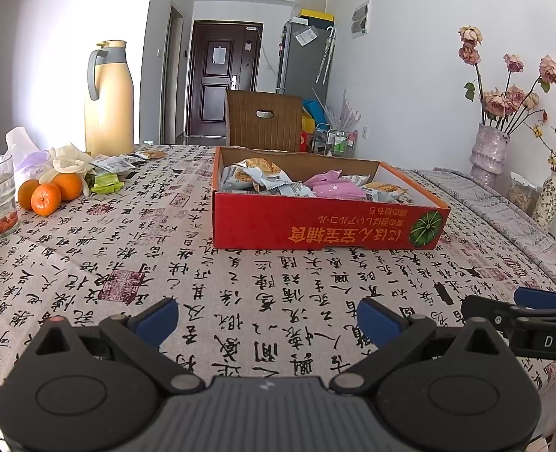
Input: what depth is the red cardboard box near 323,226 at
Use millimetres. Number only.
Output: 324
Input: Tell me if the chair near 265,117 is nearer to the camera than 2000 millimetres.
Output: Yep.
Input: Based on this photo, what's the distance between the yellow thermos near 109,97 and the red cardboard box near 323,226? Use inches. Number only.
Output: 23.4
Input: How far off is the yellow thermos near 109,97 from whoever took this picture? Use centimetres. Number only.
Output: 53.8
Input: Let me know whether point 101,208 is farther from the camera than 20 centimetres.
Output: Yep.
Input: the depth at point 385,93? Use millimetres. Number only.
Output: 1686
